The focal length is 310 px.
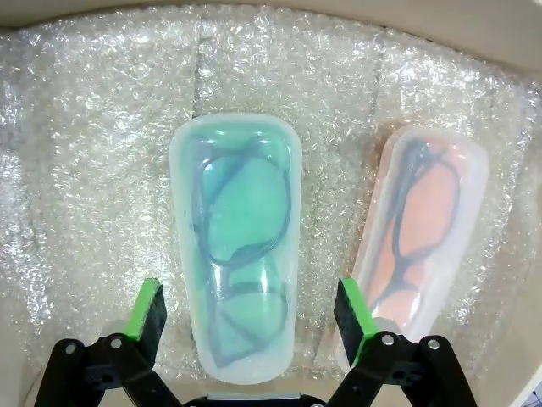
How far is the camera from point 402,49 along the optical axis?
131mm

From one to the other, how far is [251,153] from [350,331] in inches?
3.45

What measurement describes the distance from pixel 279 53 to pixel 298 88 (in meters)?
0.019

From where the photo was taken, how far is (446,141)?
0.441 ft

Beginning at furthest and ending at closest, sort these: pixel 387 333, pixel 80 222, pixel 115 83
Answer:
pixel 80 222 > pixel 115 83 > pixel 387 333

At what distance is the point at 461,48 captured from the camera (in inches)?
4.86

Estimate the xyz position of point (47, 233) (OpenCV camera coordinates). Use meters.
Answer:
(-0.142, 0.015, 0.156)

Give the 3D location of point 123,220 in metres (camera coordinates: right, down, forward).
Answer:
(-0.084, 0.006, 0.159)

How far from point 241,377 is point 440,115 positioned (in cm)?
20.3

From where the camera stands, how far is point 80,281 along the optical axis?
170 millimetres

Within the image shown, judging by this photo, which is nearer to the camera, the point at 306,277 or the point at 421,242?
the point at 421,242

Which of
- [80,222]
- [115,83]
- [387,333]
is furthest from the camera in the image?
[80,222]

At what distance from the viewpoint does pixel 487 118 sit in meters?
0.145

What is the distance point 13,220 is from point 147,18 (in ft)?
0.473

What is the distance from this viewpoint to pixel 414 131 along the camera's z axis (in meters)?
0.133

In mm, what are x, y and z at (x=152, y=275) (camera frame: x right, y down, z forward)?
(-72, 40, 172)

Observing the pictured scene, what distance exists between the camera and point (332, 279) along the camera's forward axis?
180mm

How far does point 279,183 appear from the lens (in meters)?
0.144

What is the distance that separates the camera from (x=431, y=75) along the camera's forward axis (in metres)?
0.138

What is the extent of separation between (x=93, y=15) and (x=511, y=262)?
285mm

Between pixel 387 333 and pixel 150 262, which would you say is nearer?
pixel 387 333

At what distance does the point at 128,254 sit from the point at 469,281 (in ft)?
0.736
